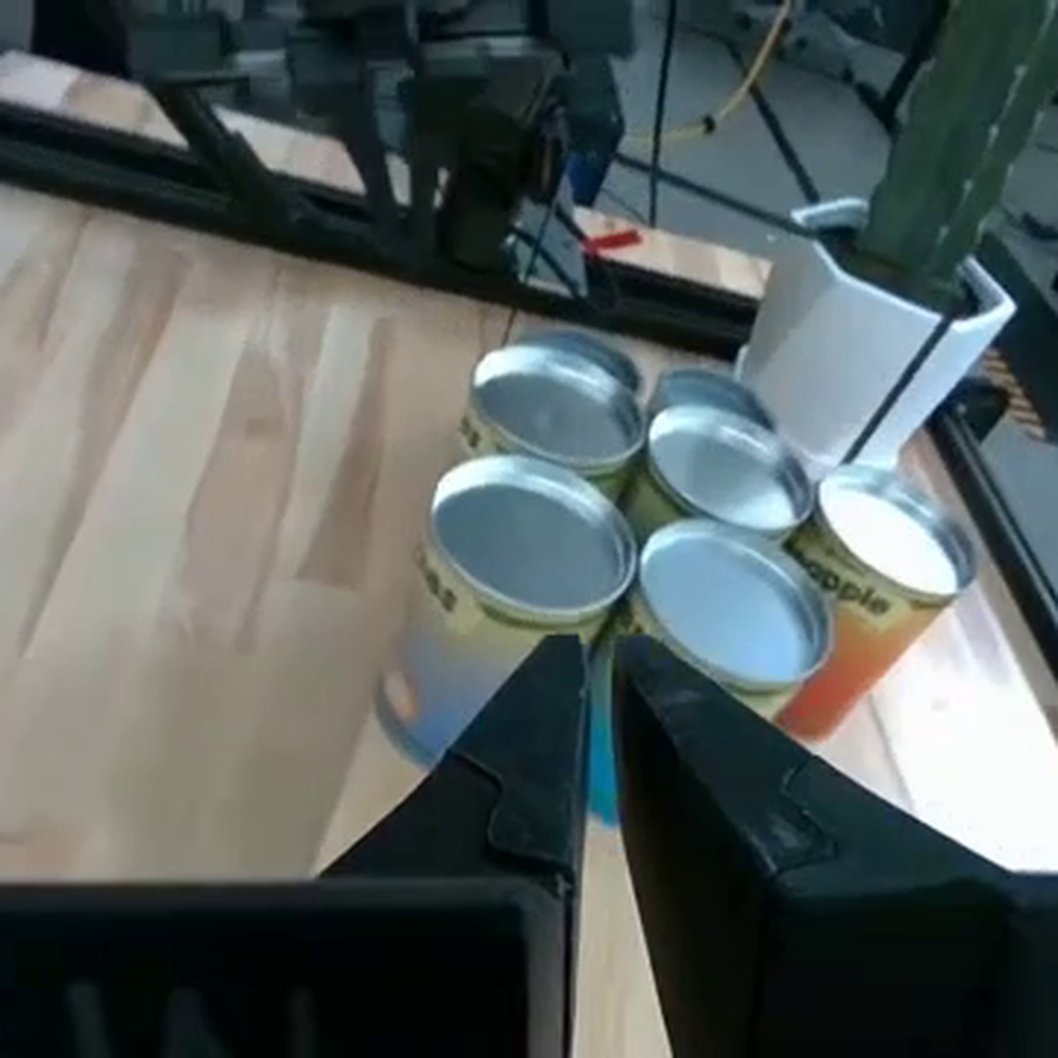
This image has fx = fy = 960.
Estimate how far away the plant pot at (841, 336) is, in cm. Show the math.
True size: about 12.6 cm
Opposite edges: (774, 271), (938, 405)
Apparent size = sqrt((938 - 774)^2 + (405 - 271)^2) = 212 px
Depth = focal length * true size / apparent size = 960 * 12.6 / 212 = 57.1 cm
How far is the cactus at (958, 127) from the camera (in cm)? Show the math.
True size: about 6.0 cm
Opposite edges: (911, 104), (1017, 155)
Apparent size = sqrt((1017 - 911)^2 + (155 - 104)^2) = 118 px
Depth = focal length * true size / apparent size = 960 * 6.0 / 118 = 48.8 cm
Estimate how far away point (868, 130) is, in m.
3.986
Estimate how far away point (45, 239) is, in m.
0.560
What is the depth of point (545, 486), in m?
0.316
